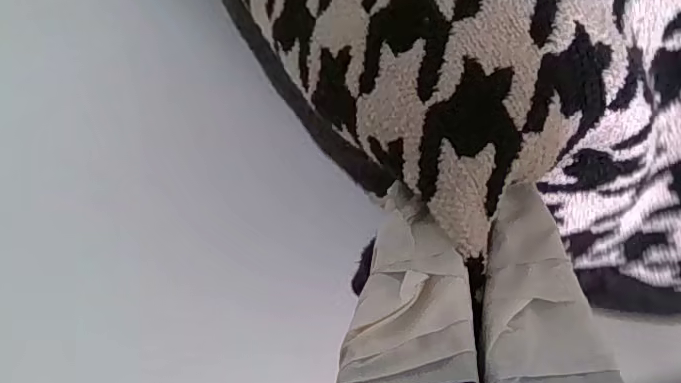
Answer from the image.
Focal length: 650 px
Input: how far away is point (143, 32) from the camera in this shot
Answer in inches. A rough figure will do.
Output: 10 in
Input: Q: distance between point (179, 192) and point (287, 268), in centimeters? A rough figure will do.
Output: 5 cm
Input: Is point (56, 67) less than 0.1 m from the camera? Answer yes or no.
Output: No
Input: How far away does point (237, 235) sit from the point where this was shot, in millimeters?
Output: 238 mm
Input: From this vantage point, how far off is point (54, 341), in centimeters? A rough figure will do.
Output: 20 cm
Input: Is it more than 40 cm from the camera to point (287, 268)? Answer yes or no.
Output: No
